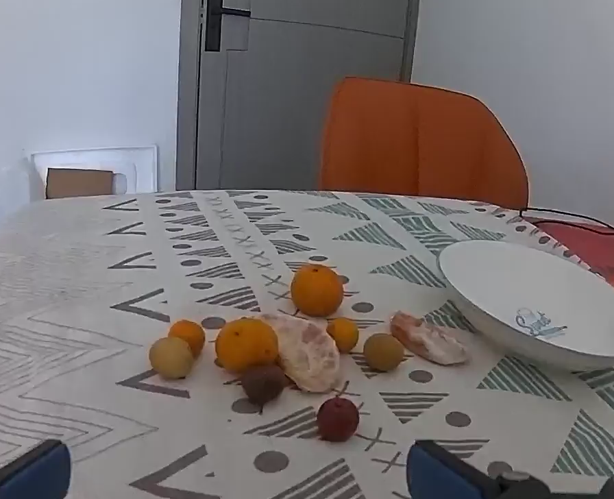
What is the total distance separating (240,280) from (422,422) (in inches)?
7.77

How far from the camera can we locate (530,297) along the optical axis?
45.3 centimetres

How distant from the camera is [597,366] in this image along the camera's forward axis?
0.333 meters

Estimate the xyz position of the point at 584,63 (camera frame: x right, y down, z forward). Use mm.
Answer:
(696, -481, 1078)

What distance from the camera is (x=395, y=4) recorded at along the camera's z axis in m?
1.818

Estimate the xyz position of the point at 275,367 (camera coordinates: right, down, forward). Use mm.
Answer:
(-18, 70, 298)

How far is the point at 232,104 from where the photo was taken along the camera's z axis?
1.769 meters

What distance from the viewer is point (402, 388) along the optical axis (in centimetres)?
31.8

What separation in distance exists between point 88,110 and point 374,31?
109.3 cm

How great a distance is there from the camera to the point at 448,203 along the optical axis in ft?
2.362

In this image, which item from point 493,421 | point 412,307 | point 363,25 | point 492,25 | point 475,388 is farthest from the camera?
point 363,25

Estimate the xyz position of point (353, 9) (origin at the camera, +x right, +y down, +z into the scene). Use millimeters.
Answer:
(194, -910, 1783)

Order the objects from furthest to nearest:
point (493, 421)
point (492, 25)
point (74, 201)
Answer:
point (492, 25)
point (74, 201)
point (493, 421)

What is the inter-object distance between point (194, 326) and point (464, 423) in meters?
0.183

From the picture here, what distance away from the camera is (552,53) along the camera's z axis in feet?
3.879

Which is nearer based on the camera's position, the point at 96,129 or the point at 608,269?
the point at 608,269

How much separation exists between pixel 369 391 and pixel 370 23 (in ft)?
5.899

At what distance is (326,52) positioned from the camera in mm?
1805

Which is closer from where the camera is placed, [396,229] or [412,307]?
[412,307]

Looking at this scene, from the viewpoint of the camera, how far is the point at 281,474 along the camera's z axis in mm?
237

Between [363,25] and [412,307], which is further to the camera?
[363,25]

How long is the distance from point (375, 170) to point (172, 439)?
75.2 cm

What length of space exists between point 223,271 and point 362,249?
157mm
